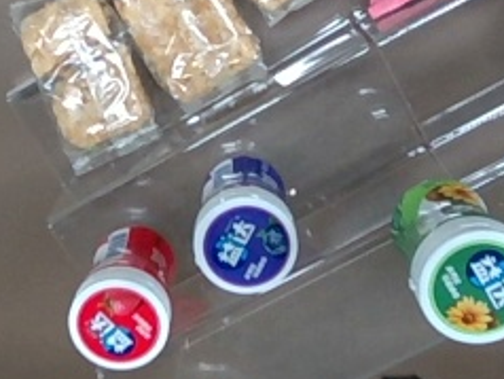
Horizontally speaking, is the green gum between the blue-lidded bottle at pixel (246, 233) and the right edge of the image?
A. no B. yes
B
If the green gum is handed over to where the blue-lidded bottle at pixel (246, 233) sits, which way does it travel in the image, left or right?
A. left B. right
A
